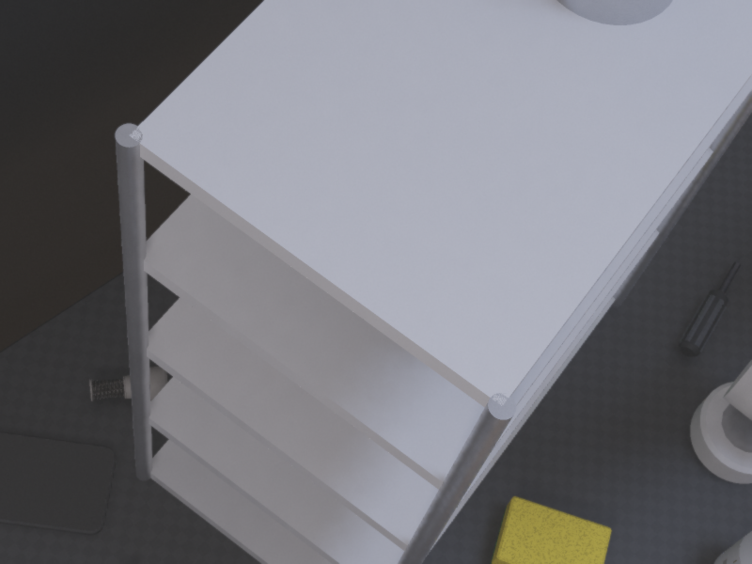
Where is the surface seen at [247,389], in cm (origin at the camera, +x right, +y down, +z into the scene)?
(-8.5, 7.2, 96.7)

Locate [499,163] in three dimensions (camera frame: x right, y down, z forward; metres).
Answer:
(0.064, -0.062, 0.753)

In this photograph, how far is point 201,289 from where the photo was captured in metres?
0.85

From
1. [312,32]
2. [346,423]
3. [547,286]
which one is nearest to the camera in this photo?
[547,286]

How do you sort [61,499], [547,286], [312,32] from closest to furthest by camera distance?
[547,286] < [312,32] < [61,499]

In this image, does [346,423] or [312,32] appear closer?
[312,32]

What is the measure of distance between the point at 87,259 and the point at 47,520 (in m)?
0.38

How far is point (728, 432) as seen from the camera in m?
1.26

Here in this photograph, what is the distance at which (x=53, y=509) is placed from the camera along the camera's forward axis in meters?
1.19

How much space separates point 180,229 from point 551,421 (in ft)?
1.74

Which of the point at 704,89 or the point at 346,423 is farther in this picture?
the point at 346,423

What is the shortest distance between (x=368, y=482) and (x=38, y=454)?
379 mm

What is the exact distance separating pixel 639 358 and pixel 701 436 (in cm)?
9.7

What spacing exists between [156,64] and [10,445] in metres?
0.35

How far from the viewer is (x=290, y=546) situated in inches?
47.18

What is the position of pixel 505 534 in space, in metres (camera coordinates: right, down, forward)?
(0.108, 0.210, 1.208)

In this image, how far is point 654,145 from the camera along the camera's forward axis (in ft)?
2.53

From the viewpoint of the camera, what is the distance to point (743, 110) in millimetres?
1044

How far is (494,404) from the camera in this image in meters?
0.69

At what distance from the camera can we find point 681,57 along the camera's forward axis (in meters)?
0.80

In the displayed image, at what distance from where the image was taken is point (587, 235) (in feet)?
2.43

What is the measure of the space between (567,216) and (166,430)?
1.480 ft

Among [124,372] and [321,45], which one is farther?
[124,372]
